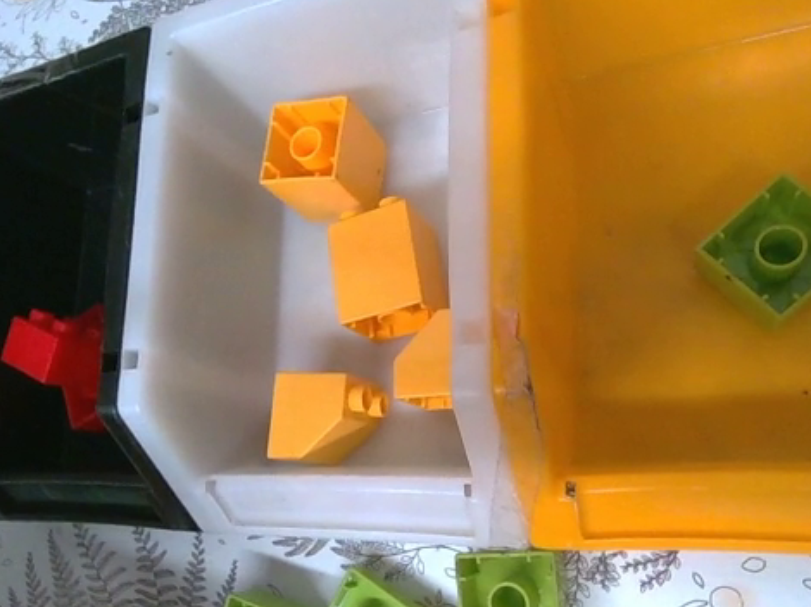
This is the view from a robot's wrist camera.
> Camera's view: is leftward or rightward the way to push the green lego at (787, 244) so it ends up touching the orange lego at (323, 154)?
leftward
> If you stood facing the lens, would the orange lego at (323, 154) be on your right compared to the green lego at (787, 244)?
yes
